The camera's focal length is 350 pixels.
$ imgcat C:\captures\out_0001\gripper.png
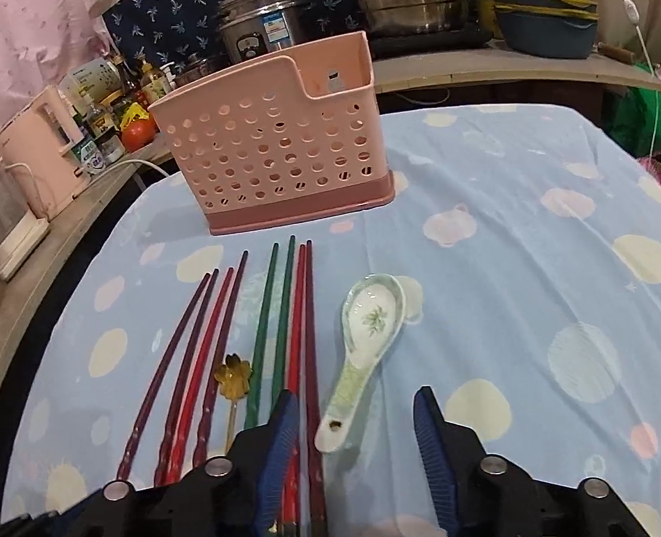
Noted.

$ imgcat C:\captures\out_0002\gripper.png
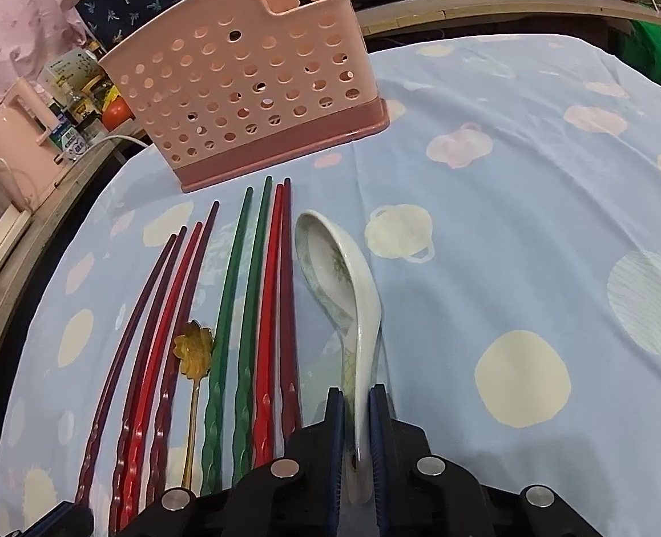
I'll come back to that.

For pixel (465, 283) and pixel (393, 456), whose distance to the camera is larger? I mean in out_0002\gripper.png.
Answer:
pixel (465, 283)
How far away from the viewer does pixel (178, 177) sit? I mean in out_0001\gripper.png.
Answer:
50 centimeters
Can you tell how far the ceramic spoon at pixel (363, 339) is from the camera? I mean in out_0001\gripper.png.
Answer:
20 centimeters
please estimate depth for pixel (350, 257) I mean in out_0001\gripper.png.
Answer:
26 centimeters
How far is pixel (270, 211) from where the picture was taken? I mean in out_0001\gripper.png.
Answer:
32 centimeters
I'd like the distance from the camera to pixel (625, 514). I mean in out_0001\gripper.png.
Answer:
4 centimeters
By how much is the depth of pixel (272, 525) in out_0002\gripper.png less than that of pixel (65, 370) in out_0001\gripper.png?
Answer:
21 centimeters
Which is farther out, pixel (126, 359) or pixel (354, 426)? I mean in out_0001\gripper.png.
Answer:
pixel (126, 359)
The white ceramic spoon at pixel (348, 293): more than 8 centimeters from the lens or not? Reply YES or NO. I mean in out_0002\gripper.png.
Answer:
YES
